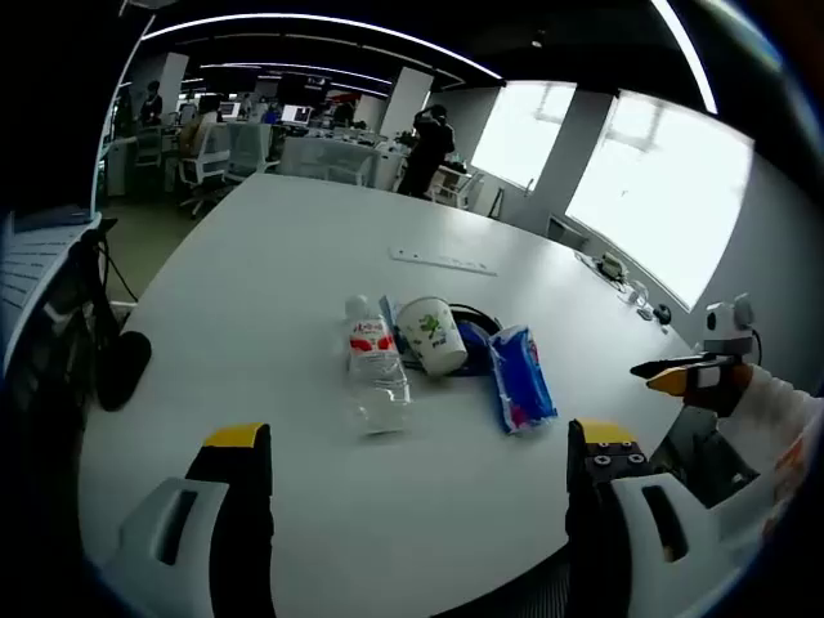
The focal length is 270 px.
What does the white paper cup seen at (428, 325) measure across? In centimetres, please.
6 centimeters
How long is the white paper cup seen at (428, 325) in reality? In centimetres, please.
10 centimeters
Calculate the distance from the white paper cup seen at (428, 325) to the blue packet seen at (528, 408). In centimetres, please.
17 centimeters
